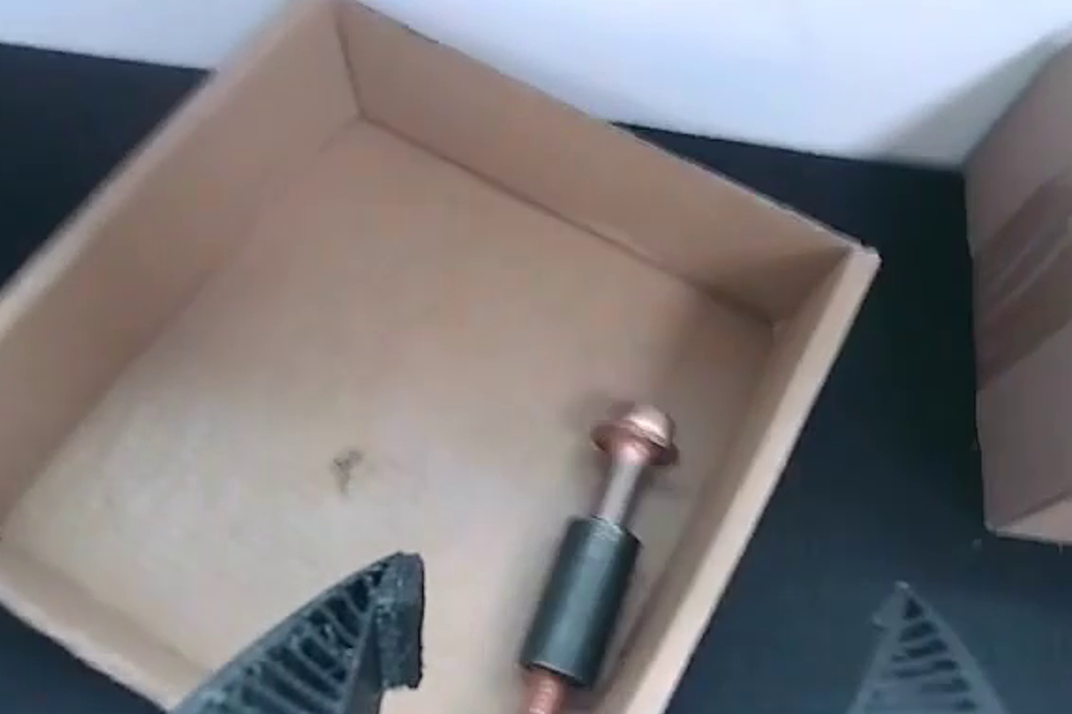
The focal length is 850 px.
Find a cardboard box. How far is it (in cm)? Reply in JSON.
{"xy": [321, 319], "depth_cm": 22.3}
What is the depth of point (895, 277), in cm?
22.9
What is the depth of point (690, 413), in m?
0.212
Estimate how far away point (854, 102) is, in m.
0.240
